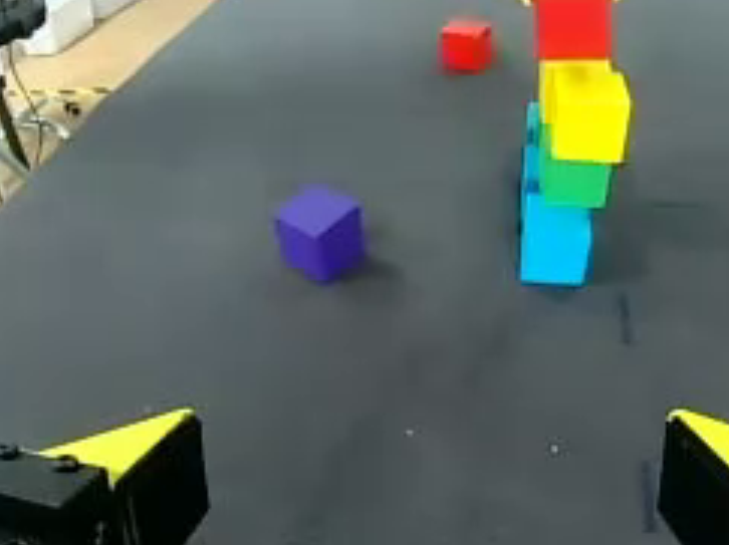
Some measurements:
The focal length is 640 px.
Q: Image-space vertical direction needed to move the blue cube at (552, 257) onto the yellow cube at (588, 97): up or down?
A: up
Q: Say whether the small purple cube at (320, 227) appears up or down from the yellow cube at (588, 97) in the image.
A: down
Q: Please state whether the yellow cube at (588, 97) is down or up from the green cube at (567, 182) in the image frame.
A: up
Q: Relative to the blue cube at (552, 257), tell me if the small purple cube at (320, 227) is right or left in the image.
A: left
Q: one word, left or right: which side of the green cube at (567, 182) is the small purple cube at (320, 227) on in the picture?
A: left
